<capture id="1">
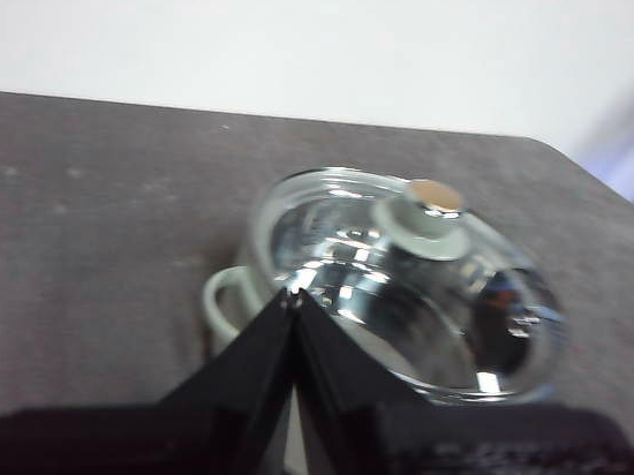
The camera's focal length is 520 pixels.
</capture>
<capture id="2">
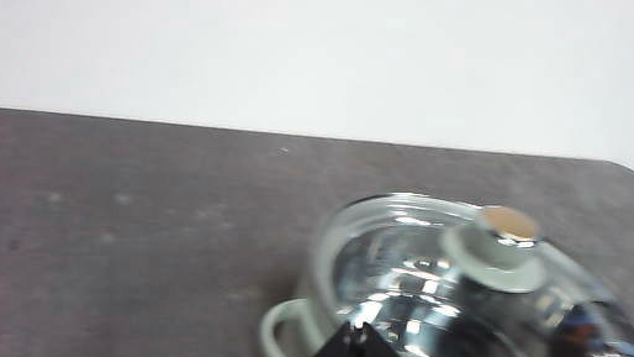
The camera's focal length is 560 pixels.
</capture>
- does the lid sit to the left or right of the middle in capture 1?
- right
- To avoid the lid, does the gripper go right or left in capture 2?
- left
